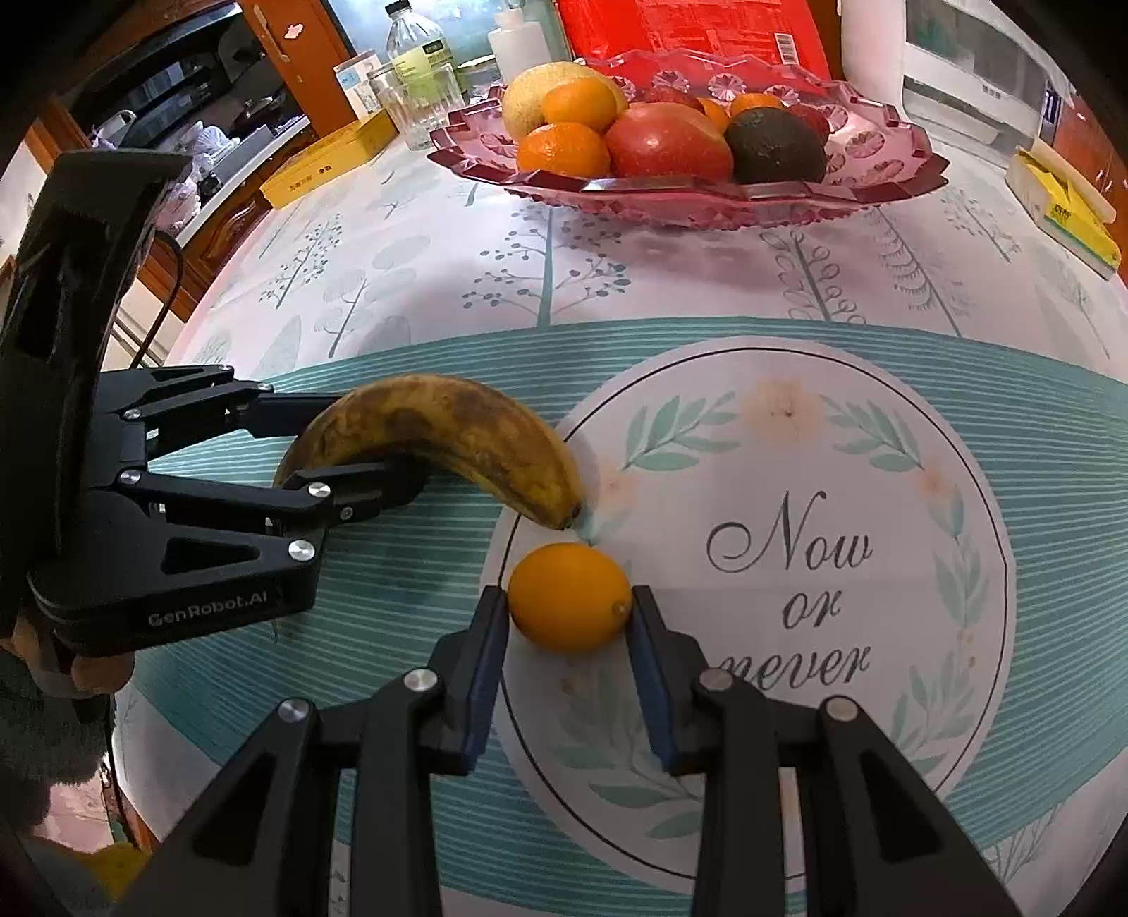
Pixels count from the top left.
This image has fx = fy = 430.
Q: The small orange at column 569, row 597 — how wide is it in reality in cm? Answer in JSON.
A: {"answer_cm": 3.3}
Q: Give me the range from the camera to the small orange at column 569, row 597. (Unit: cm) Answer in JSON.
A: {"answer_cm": 10.5}
